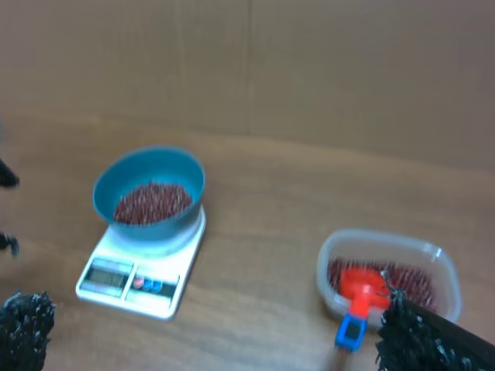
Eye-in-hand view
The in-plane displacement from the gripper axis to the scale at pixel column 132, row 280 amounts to 5.0 in to the left and 10.0 in down.
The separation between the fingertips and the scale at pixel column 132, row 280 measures 16.9 in.
